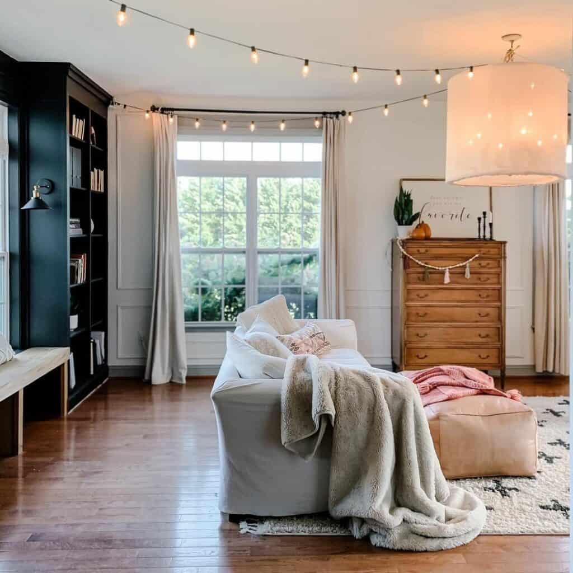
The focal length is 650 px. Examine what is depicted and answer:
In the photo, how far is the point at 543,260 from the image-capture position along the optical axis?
6367 mm

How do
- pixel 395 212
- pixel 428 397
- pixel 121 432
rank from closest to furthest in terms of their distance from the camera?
pixel 428 397, pixel 121 432, pixel 395 212

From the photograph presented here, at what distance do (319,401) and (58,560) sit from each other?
127 cm

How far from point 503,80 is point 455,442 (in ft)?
6.39

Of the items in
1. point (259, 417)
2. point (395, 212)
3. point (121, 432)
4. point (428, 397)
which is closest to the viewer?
point (259, 417)

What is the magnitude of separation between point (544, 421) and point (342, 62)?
3112 millimetres

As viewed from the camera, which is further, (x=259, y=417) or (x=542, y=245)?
(x=542, y=245)

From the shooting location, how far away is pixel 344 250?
21.2ft

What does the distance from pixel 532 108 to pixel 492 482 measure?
2.00 meters

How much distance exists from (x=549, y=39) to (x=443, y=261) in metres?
2.10

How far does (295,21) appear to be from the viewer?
13.3 ft

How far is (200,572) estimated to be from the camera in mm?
2621

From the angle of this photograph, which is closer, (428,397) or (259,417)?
(259,417)

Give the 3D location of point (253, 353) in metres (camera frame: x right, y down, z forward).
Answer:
(-0.17, 0.35, 3.34)

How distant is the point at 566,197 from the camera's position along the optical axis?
639 centimetres

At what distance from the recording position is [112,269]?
639 cm

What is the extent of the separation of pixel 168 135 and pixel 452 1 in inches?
127

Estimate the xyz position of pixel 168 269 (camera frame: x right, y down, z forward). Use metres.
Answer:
(-1.12, -0.16, 6.19)

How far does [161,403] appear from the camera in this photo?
5.46 meters

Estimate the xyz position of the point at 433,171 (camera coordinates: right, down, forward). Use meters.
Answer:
(1.46, -1.14, 6.45)

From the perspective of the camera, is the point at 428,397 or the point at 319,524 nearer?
the point at 319,524

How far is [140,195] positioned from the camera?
6344 mm

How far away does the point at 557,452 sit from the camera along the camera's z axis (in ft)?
13.6
